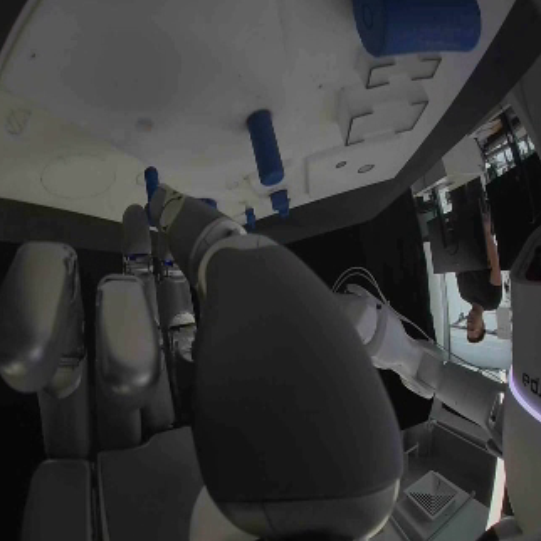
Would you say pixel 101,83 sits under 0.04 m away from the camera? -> no
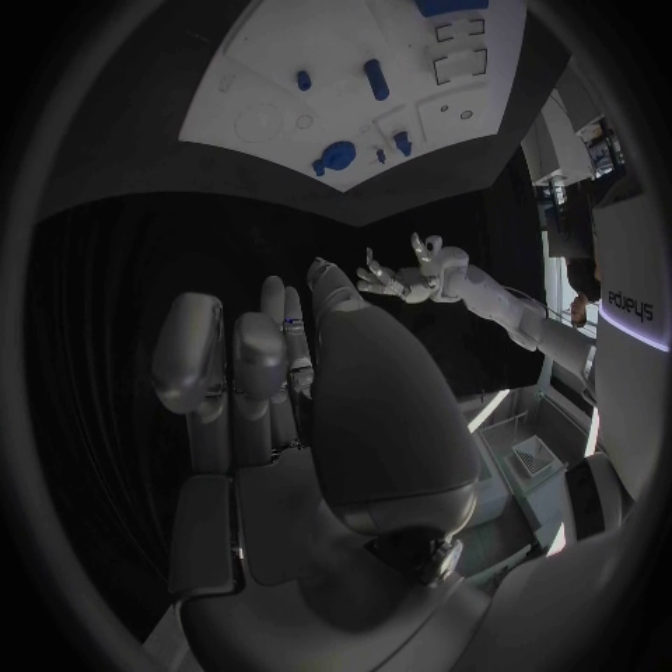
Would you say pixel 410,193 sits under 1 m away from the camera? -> yes
